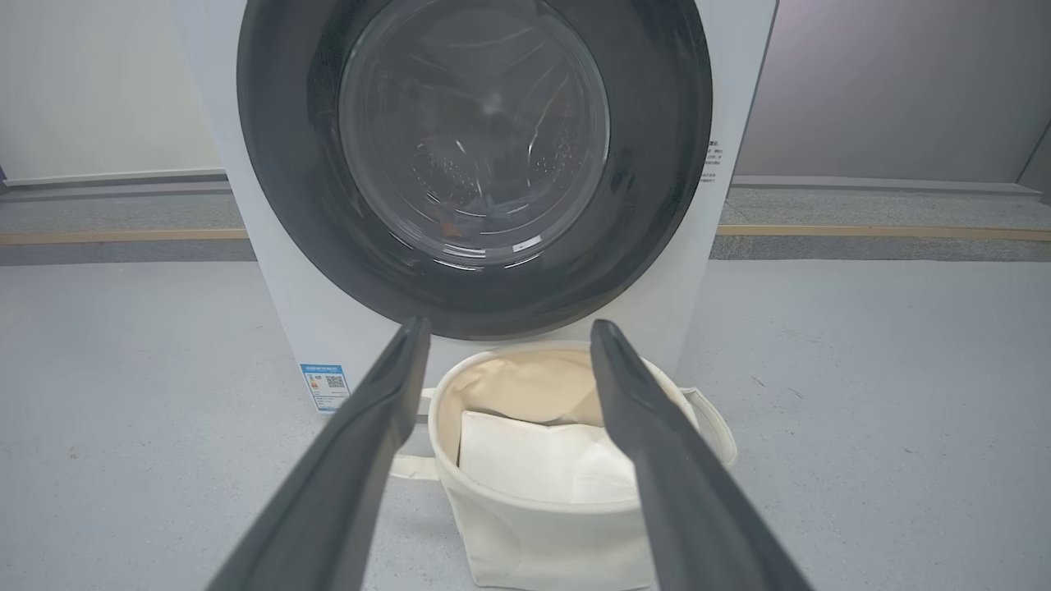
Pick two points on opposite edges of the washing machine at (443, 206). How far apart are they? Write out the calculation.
True size ≈ 58.8 cm
Opposite edges: (238, 206), (722, 206)
Size in the image = 722 - 238 = 484 px
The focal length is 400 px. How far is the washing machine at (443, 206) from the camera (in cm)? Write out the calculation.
Distance = focal length × true size / size in the image = 400 × 58.8 / 484 = 48.6 cm
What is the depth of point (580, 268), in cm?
49.9
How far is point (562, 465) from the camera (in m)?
0.57
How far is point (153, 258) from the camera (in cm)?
132.6
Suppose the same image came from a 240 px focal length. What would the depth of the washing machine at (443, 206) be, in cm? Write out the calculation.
Distance = focal length × true size / size in the image = 240 × 58.8 / 484 = 29.2 cm
